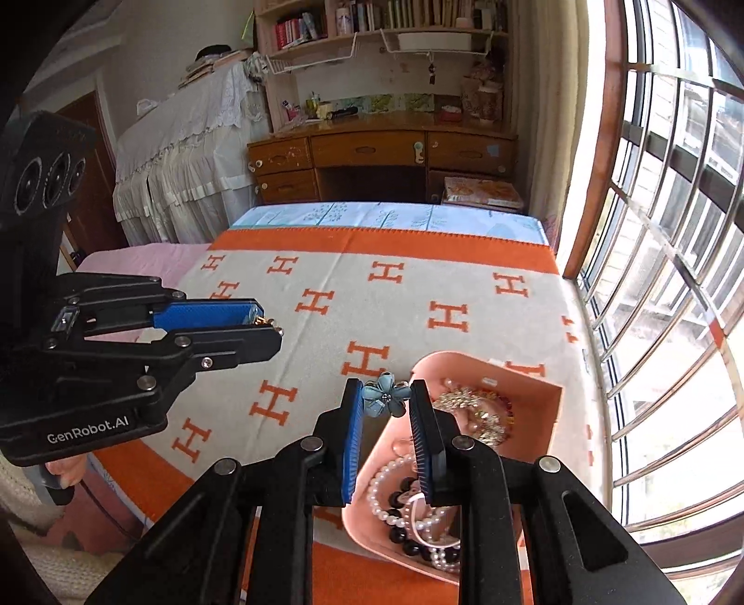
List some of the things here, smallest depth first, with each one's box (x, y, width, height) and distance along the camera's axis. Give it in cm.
- white pearl bracelet: [366, 454, 49, 74]; 20.6 cm
- wooden desk: [248, 111, 269, 93]; 100.5 cm

